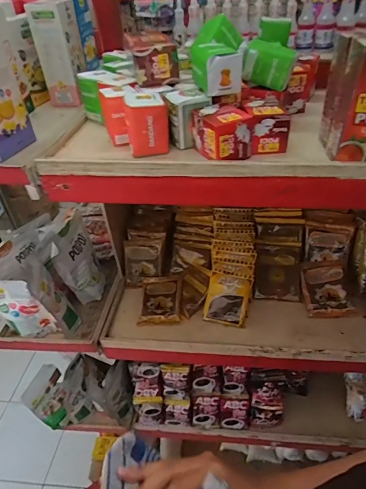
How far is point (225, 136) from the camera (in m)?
0.453
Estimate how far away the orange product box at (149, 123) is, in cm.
50.3
